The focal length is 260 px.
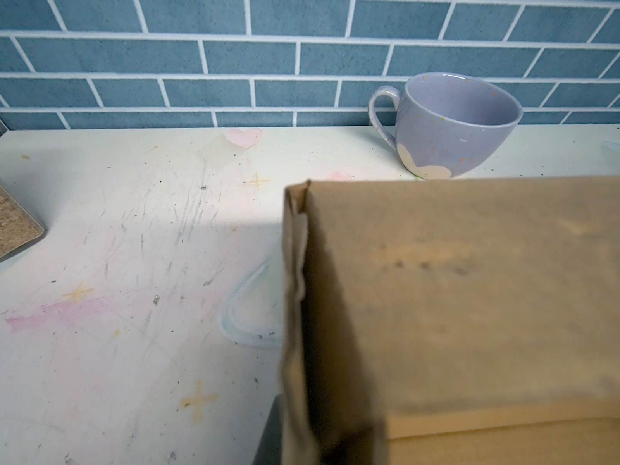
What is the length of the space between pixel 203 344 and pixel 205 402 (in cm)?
3.7

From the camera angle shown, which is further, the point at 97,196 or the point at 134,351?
the point at 97,196

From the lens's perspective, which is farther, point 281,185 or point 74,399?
point 281,185

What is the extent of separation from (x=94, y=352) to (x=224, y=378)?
3.90 inches

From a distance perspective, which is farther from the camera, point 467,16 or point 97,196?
point 467,16

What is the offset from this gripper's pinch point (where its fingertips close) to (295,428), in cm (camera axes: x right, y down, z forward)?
(0.3, 0.1, -0.9)

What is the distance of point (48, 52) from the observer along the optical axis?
0.322 m

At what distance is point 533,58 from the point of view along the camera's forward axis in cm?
42.3

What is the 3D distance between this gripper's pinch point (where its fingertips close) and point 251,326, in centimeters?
11.6

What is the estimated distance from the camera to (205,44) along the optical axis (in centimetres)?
34.5

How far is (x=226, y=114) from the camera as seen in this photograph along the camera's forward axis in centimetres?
40.9

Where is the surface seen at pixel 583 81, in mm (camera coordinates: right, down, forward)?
(423, -217, 461)

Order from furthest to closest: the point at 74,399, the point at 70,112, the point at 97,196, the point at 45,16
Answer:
the point at 70,112 > the point at 45,16 > the point at 97,196 > the point at 74,399

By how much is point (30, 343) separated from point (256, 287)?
17.1 centimetres

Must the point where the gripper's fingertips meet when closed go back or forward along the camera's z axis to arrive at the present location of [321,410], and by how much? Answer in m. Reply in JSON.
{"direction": "back", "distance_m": 0.019}

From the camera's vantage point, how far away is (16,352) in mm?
169

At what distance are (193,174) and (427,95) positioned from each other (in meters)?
0.302

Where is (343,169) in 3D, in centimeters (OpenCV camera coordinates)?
(4.0, -7.2, 33.9)

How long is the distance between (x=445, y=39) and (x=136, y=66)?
41.4 centimetres

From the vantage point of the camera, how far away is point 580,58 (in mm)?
434

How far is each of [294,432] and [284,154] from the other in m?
0.313

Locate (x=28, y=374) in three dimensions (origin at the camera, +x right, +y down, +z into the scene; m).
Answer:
(-0.197, 0.091, 0.161)

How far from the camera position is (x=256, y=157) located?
0.342 meters

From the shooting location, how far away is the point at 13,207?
0.672 ft

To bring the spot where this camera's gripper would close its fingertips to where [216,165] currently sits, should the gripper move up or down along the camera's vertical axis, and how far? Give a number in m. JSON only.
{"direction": "up", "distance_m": 0.135}

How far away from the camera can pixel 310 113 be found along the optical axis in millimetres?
428

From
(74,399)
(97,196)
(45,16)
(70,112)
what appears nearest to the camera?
(74,399)
